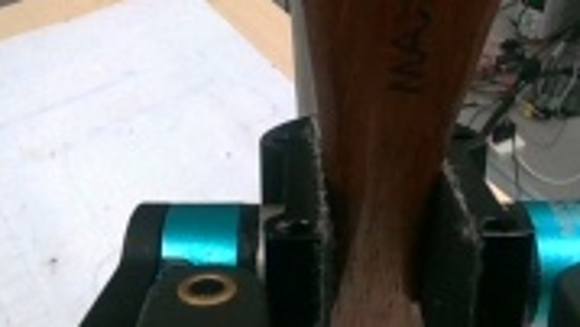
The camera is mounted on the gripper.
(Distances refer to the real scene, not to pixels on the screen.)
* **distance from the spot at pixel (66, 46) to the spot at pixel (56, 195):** 8.2in
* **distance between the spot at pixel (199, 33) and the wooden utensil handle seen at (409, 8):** 25.6in
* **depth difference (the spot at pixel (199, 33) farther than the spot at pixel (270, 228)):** 24.4in
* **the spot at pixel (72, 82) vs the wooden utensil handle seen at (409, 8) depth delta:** 22.9in
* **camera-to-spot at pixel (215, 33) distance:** 27.5in
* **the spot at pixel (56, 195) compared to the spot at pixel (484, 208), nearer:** the spot at pixel (484, 208)
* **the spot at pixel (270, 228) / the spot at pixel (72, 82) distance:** 24.0in
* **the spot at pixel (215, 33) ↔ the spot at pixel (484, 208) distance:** 25.1in
